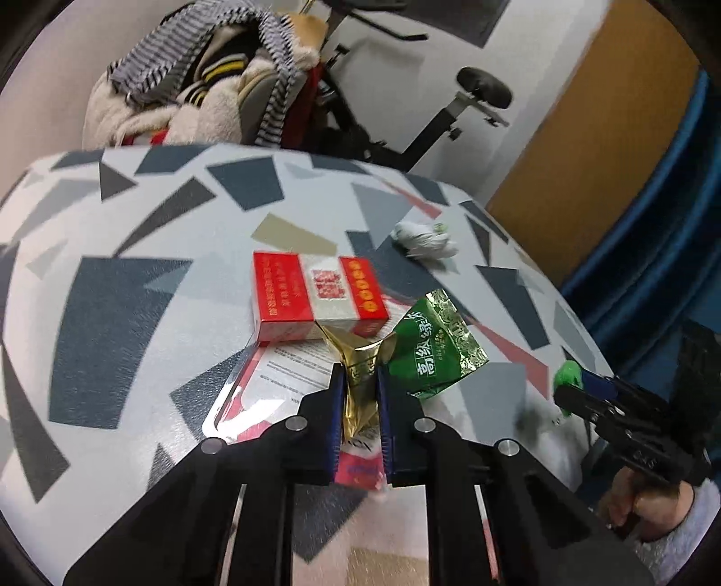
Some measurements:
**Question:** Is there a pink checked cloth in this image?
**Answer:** No.

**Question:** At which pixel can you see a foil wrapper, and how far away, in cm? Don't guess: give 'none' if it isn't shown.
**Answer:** (428,355), 13 cm

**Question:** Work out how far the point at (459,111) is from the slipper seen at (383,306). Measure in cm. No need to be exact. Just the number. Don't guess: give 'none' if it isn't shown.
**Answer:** none

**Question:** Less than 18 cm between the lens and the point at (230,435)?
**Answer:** Yes.

